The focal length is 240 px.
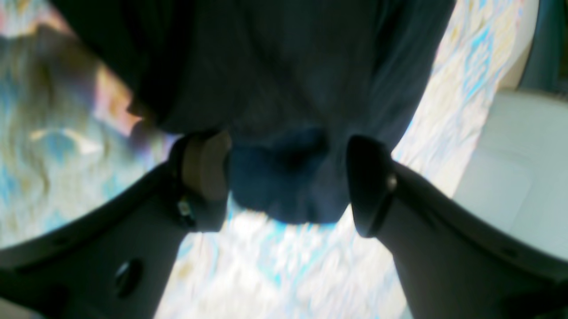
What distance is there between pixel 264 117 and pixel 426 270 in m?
0.106

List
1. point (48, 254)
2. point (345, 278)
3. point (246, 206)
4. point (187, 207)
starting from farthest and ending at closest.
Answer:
point (345, 278)
point (246, 206)
point (187, 207)
point (48, 254)

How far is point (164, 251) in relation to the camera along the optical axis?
0.080m

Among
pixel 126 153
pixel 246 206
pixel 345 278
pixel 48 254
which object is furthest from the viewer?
pixel 345 278

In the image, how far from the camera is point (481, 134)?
426 millimetres

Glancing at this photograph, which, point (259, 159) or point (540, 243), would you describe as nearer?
point (259, 159)

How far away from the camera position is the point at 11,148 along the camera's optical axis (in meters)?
0.097

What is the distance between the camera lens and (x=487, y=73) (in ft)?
1.188

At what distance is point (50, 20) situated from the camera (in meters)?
0.090

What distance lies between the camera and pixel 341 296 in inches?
12.82

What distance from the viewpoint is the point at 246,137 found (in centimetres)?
14.4

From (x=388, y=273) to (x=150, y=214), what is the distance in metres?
0.437

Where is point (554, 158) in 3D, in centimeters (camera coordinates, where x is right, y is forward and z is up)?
(40.6, 35.8, 0.2)

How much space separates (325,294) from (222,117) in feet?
0.862

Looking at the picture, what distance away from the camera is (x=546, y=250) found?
0.361 meters

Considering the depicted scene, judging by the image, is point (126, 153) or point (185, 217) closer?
point (185, 217)

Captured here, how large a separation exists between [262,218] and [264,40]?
0.412ft

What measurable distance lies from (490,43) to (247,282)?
429 millimetres

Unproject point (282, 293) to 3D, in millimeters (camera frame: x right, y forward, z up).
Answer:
(-1, 241, -132)

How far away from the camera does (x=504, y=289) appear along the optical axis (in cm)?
4.8

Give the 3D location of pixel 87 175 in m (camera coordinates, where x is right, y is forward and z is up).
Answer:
(-0.093, 0.115, -0.007)

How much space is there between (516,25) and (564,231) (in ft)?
1.040

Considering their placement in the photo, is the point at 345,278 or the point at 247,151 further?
the point at 345,278
